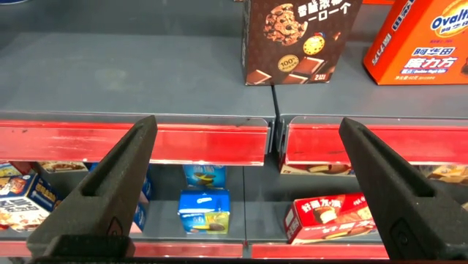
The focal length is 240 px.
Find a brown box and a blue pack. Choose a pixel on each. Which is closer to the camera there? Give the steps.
Brown box: at (296, 29), depth ≈ 20.6 cm
Blue pack: at (203, 204), depth ≈ 46.9 cm
Compare the depths: 20.6 < 46.9
Closer: brown box
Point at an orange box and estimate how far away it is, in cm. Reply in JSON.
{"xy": [417, 55], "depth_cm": 22.4}
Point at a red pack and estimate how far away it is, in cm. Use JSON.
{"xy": [325, 217], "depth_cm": 47.5}
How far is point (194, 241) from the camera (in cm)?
55.0
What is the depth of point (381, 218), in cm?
9.1
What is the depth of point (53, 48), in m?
0.29
